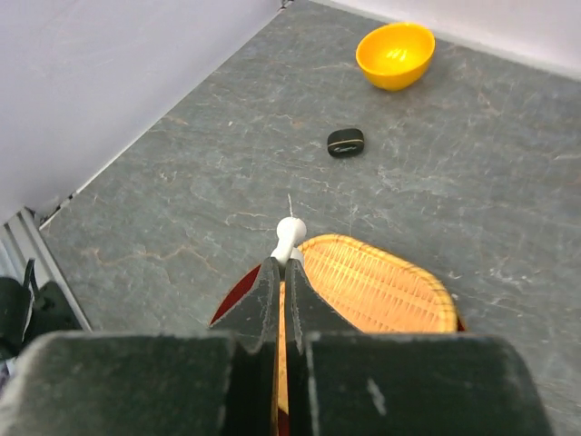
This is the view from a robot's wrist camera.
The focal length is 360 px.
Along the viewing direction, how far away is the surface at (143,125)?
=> 0.739 m
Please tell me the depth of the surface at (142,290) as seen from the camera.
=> 0.513 m
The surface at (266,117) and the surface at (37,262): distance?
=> 0.466 m
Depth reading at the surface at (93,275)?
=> 0.554 m
